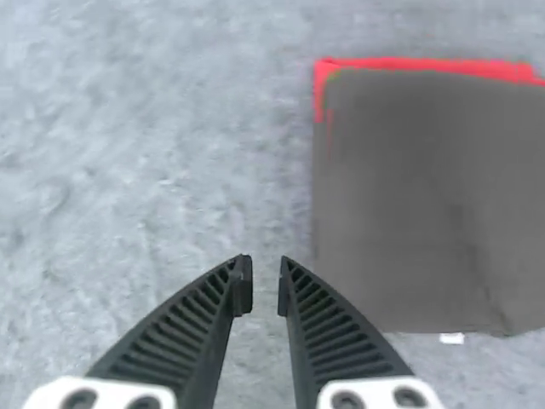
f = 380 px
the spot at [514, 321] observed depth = 25.0 centimeters
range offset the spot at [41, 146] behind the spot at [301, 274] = 12.9 centimeters
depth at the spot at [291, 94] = 26.6 centimeters
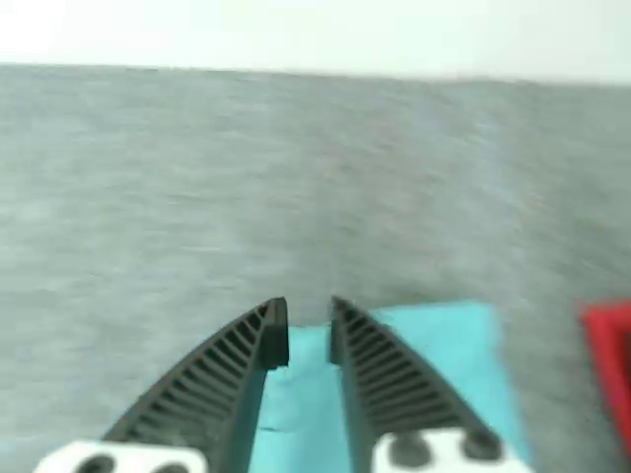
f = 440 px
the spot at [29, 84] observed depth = 31.1 centimeters
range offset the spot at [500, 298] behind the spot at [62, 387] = 7.6 centimeters
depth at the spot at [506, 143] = 38.0 centimeters
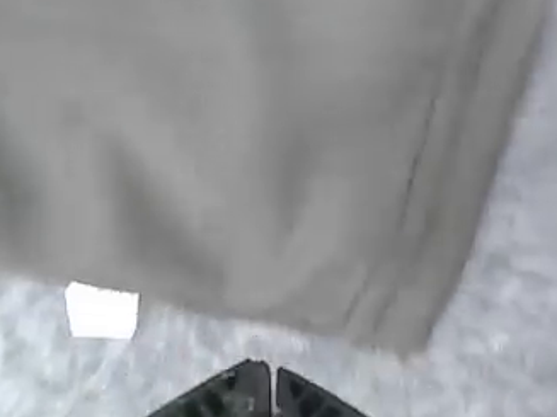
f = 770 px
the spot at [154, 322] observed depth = 18.9 centimeters
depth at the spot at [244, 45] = 16.9 centimeters
